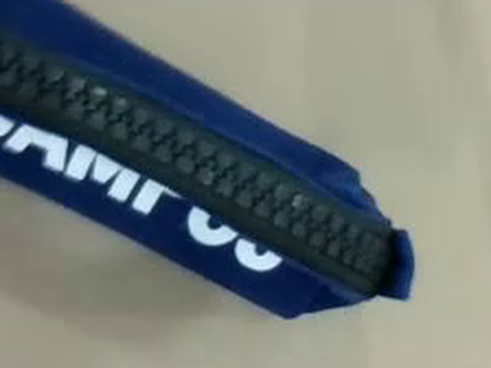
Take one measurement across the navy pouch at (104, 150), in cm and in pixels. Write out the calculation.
True size: about 7.3 cm
Edge pixels: (73, 207), (155, 57)
Size in the image = sqrt((155 - 73)^2 + (207 - 57)^2) = 171 px
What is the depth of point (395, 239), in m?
0.300
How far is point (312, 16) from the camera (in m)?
0.372
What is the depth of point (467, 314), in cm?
39.0
